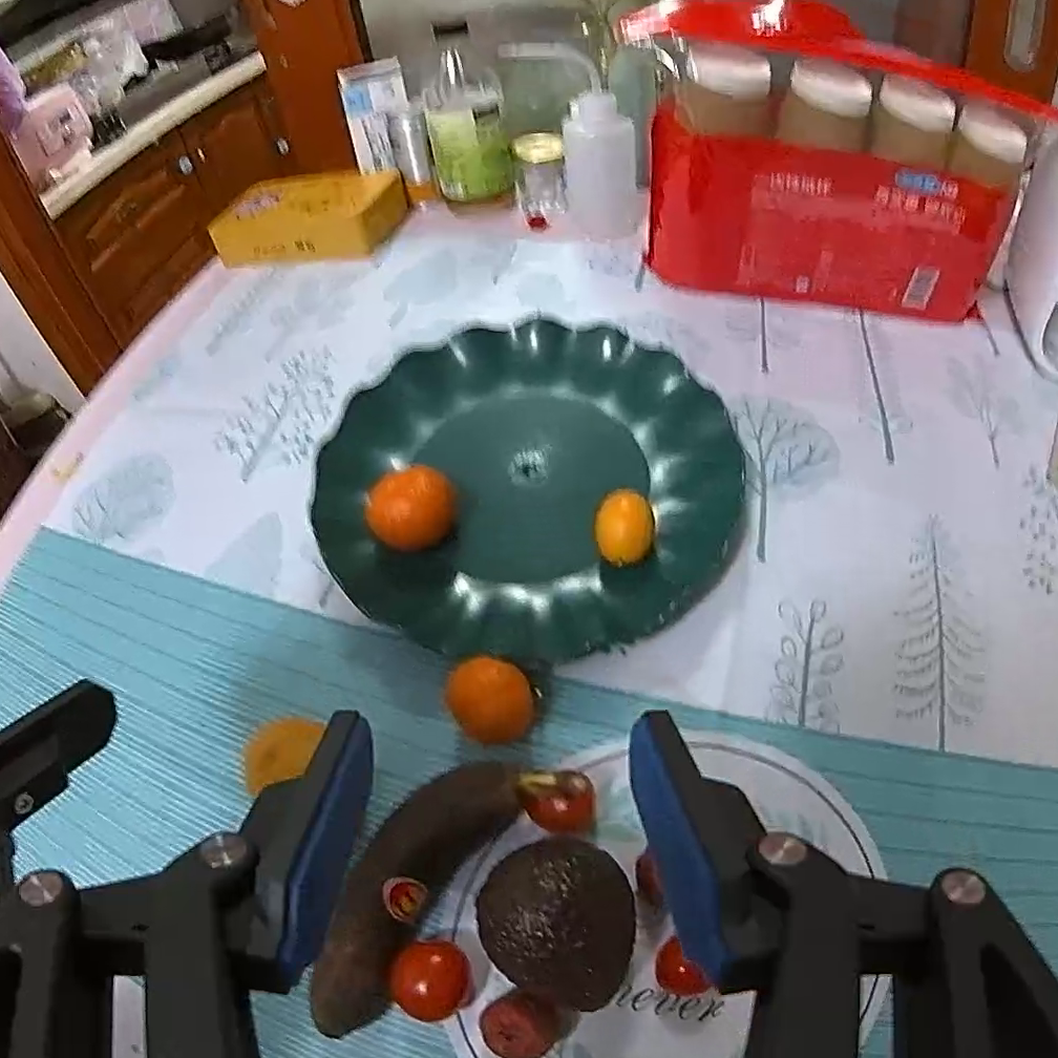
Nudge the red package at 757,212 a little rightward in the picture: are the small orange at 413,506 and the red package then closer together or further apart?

further apart

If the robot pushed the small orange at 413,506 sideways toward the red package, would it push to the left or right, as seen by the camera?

right

